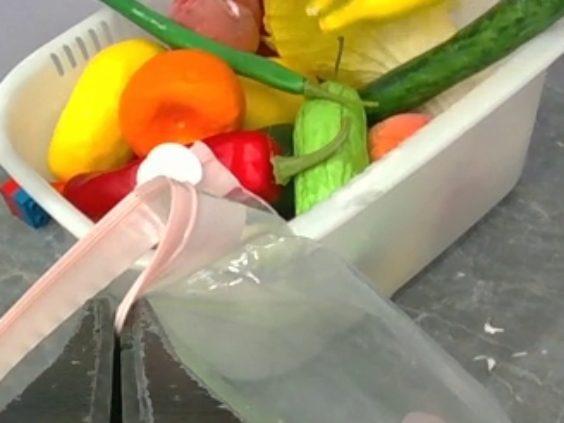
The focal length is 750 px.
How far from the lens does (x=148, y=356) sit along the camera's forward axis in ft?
0.350

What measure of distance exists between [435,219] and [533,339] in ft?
0.295

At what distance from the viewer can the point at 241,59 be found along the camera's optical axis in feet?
1.615

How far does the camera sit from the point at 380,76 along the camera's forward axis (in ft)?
1.629

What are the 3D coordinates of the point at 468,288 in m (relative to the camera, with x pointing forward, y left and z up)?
(0.508, -0.115, -0.049)

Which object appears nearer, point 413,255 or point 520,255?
point 413,255

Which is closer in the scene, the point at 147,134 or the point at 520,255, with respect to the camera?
the point at 147,134

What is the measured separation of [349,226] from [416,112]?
0.140m

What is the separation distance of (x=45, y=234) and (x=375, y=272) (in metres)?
0.293

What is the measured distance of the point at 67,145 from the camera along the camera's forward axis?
1.657ft

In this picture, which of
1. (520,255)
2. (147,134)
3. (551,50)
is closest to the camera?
(551,50)

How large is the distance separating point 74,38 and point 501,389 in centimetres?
36.4

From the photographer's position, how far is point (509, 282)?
507mm

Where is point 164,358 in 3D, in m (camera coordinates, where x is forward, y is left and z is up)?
(0.107, 0.017, -0.022)

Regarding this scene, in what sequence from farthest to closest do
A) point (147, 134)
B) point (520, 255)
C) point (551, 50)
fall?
point (520, 255) → point (147, 134) → point (551, 50)

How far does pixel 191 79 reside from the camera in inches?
18.23

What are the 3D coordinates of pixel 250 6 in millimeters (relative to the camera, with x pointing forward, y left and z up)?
(549, 25, 149)

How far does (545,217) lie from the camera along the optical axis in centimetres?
54.3

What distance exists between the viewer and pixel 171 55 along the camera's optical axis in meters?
0.481

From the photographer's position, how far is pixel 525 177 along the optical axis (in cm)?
57.3

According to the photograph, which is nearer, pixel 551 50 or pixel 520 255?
pixel 551 50

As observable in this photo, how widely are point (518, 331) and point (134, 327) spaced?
39.8 centimetres

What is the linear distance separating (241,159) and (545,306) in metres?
0.207
